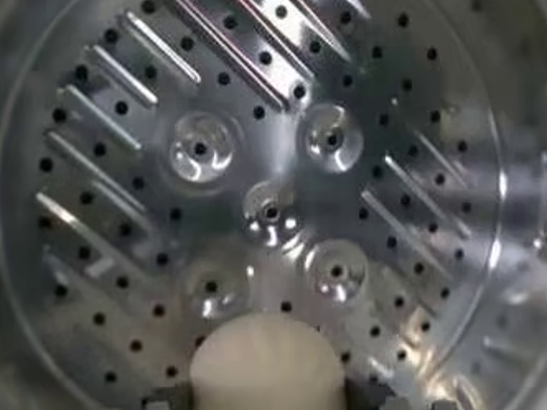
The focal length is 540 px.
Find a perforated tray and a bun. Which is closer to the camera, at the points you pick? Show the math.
Perforated tray: at (271, 198), depth: about 29.2 cm
Bun: at (271, 382), depth: about 22.0 cm
Compare the depths: 22.0 < 29.2
Answer: bun
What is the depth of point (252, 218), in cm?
29.2
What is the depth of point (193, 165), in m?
0.282
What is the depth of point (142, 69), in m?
0.269
